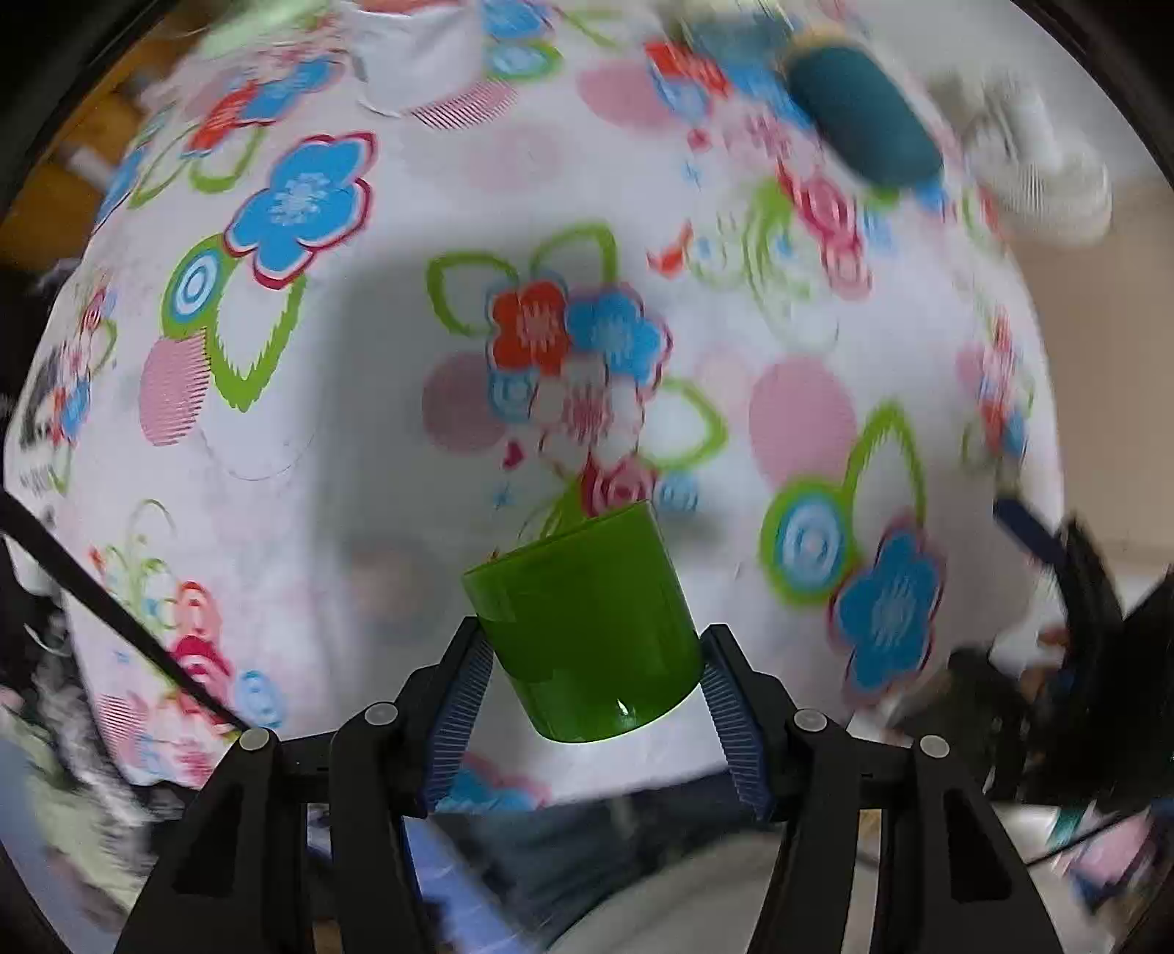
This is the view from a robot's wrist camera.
Query: Tell me if the green cup at 588,624 is wider than 0.1m. True or false?
Result: false
